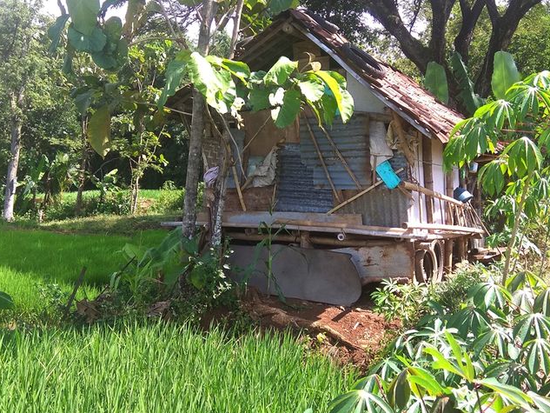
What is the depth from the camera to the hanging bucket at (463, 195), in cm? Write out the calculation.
Edges: (454, 189), (470, 200)
Real size parallel to the image plane ~ 32.0 cm
Size in pixels = sqrt((470 - 454)**2 + (200 - 189)**2) = 19 px
Focal length ~ 500 px
Distance from the camera = focal length * real size / size in pixels = 500 * 32.0 / 19 = 842.1 cm
